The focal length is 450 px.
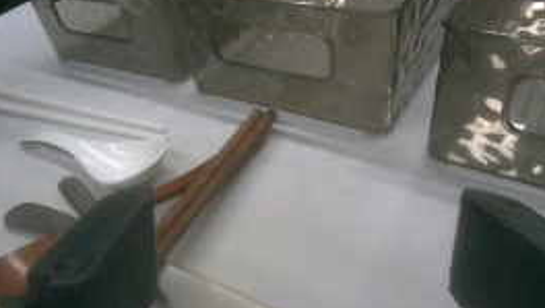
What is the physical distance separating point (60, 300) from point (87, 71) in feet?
1.191

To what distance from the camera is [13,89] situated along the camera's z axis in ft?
1.233

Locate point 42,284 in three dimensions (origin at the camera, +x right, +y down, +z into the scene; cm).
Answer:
(-3.3, 1.9, 6.3)

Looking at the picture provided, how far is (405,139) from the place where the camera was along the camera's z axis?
0.269m

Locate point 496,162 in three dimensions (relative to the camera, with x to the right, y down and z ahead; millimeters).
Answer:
(112, 4, 227)

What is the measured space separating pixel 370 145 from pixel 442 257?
0.086 metres

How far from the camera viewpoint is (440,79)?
0.726 ft

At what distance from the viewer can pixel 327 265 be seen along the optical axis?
20.7cm

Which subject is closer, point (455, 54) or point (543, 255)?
point (543, 255)

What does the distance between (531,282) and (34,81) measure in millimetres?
406

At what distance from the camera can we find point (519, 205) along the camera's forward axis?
0.092 m

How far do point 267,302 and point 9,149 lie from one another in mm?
228

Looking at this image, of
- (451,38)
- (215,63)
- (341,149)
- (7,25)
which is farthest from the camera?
(7,25)

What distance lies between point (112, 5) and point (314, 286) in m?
0.253

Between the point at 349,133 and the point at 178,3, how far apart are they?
0.136m

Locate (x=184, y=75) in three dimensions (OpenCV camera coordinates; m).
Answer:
(-0.068, -0.061, 0.353)

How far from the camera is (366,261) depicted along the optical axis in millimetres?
207

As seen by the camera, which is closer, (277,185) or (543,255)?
(543,255)

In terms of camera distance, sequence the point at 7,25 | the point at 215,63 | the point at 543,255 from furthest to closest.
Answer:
the point at 7,25 → the point at 215,63 → the point at 543,255

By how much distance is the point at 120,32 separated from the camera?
34.6cm

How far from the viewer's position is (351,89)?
0.859 ft

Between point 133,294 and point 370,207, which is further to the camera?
point 370,207

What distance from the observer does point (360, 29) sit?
0.781ft
